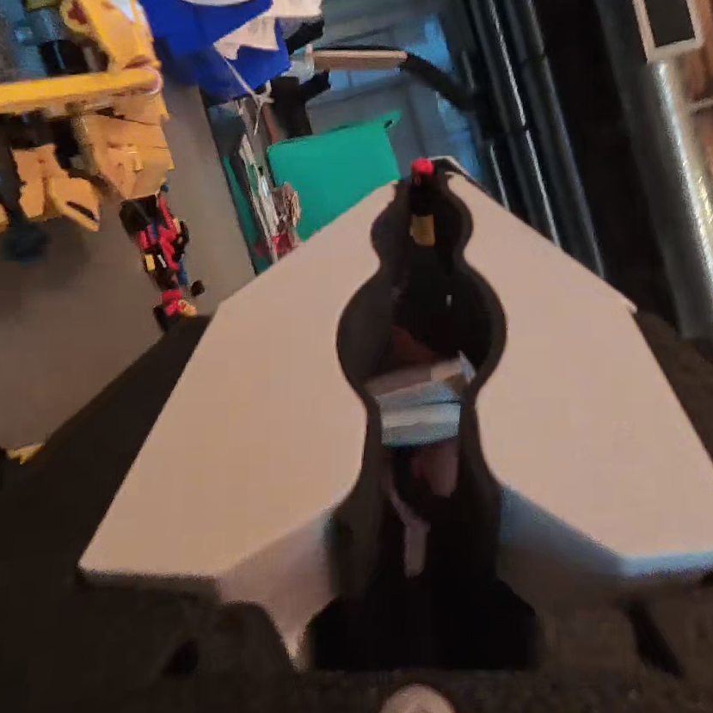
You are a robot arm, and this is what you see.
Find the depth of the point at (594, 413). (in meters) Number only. 0.080
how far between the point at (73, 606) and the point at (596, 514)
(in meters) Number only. 0.049
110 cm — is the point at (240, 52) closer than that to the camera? yep
